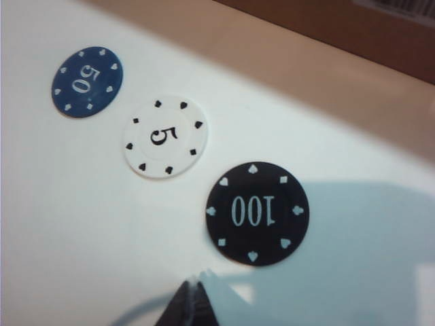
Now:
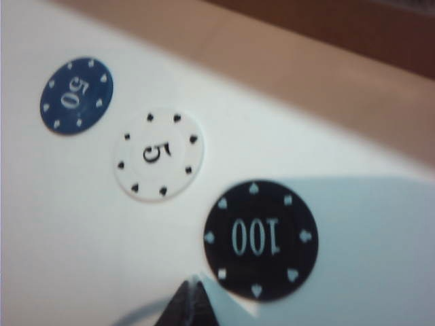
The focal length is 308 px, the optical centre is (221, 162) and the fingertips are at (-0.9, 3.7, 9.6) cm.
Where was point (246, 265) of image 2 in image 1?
[244, 234]
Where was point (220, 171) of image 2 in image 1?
[222, 153]
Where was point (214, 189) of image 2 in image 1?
[216, 170]
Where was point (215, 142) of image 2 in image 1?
[218, 128]
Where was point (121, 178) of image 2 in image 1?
[129, 158]
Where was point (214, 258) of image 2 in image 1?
[215, 229]
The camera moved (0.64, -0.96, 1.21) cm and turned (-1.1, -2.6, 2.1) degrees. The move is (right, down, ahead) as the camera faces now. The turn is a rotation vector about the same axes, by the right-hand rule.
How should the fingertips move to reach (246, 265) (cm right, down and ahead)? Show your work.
In image 1: (244, 234)
Lens distortion: small
Without the rotation = (244, 234) rotated by (1.1, 2.6, -2.1) degrees = (261, 227)
Parallax in y = 227 - 265 = -38 px
Pixels from centre = 227 - 162 = 65 px
Depth = (focal length * move down - pixels from centre * move ahead) / parallax = (308 * (-0.96) - 65 * 1.21) / (-38) = (-295.68 - 78.65) / (-38) = -374.33 / (-38) = 9.9 cm
Right of the camera = (x - centre x) * depth / focal length = (246 - 221) * 9.9 / 308 = 0.8 cm
Down from the camera = (y - centre y) * depth / focal length = (265 - 162) * 9.9 / 308 = 3.3 cm
Offset = (right, down, depth) - fingertips = (0.8, 3.3, 9.9) - (-0.9, 3.7, 9.6) = (1.7, -0.4, 0.3) cm
Would closing now pinch that exact spot? maybe
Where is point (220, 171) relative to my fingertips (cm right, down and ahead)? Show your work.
In image 1: (222, 153)
Lens distortion: small
Without the rotation = (222, 153) rotated by (1.1, 2.6, -2.1) degrees = (236, 147)
Parallax in y = 147 - 171 = -24 px
Pixels from centre = 147 - 162 = -15 px
Depth = (focal length * move down - pixels from centre * move ahead) / parallax = (308 * (-0.96) - (-15) * 1.21) / (-24) = (-295.68 - (-18.15)) / (-24) = -277.53 / (-24) = 11.6 cm
Right of the camera = (x - centre x) * depth / focal length = (220 - 221) * 11.6 / 308 = 0.0 cm
Down from the camera = (y - centre y) * depth / focal length = (171 - 162) * 11.6 / 308 = 0.3 cm
Offset = (right, down, depth) - fingertips = (0.0, 0.3, 11.6) - (-0.9, 3.7, 9.6) = (0.9, -3.4, 2.0) cm
Would closing now pinch that exact spot? no
